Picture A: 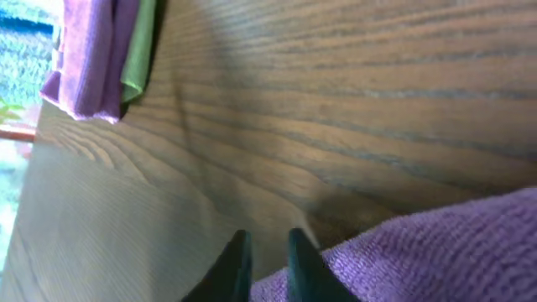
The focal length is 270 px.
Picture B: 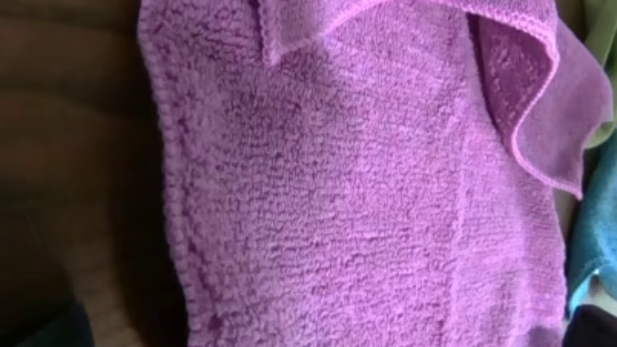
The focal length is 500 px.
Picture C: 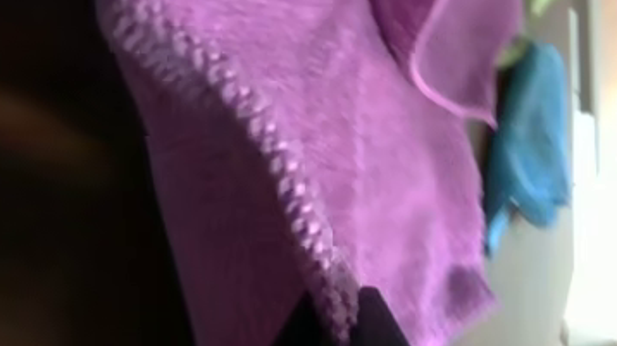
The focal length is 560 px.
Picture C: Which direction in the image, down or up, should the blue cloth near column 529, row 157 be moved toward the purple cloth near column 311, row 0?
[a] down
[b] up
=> b
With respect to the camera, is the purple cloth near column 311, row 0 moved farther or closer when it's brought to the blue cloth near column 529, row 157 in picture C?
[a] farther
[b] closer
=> a
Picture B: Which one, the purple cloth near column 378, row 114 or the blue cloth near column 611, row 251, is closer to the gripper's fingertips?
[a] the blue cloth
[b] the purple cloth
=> b
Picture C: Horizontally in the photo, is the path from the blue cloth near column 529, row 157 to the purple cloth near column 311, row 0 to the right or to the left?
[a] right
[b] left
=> b
